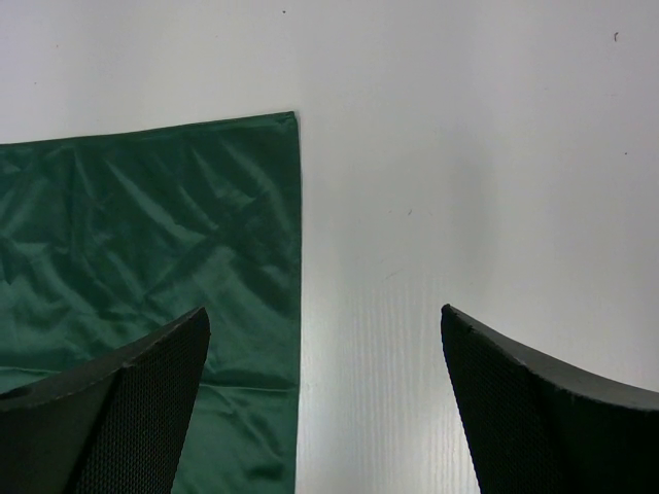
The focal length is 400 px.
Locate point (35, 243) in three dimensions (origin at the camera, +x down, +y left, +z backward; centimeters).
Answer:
(-0.5, 30.9, -42.2)

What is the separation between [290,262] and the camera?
1.140 ft

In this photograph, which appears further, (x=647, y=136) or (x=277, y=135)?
(x=277, y=135)

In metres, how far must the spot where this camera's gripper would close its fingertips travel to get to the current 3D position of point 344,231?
0.192

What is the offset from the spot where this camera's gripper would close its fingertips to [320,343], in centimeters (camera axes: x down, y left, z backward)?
(5.9, 0.4, -18.8)

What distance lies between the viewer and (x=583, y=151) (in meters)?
0.294

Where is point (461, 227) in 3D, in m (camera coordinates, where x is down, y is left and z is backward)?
(-0.016, -0.104, -0.313)

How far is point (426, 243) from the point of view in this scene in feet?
1.048

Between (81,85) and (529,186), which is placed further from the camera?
(81,85)

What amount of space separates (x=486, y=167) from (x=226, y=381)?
11.17 inches

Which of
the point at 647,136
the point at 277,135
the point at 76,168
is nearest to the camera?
the point at 647,136

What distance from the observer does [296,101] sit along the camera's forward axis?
355 millimetres

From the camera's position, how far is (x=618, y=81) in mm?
291

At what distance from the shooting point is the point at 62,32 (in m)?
0.432

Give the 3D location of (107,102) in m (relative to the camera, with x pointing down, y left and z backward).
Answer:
(-0.150, 0.226, -0.410)

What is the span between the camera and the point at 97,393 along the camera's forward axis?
2.97 inches

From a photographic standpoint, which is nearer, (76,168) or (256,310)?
(256,310)

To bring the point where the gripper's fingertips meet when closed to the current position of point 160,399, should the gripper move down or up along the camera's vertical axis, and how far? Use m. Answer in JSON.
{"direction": "down", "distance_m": 0.018}

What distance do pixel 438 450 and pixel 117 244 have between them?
1.129 ft

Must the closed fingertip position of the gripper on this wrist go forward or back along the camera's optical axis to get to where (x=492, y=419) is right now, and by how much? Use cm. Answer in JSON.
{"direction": "back", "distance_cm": 4.9}

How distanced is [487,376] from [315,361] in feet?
0.813

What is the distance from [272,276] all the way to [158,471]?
0.252m

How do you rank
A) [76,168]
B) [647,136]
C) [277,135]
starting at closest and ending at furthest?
1. [647,136]
2. [277,135]
3. [76,168]

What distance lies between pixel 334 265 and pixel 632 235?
22.0 cm

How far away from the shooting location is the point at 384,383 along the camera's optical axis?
1.056ft

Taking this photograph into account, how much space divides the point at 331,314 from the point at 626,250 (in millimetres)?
223

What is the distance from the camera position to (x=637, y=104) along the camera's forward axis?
0.287 m
